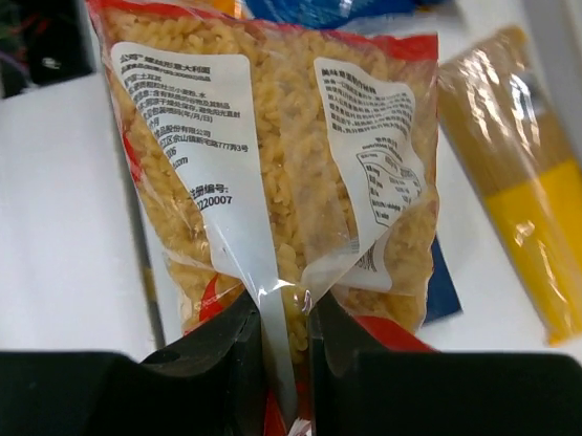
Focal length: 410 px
Estimate how far from the lens the surface at (73, 175) is. Measure in centimetres.
Approx. 45.0 centimetres.

Distance to the surface at (54, 279) exceeds distance to the surface at (270, 234) by how much (centimetres)?
Approx. 33.8 centimetres.

how far away is the surface at (270, 234) from the surface at (514, 321)
Measure in centimetres.
Approx. 34.3 centimetres.

Tell me which of the surface at (111, 0) and the surface at (514, 321) is more distant from the lens.
The surface at (514, 321).

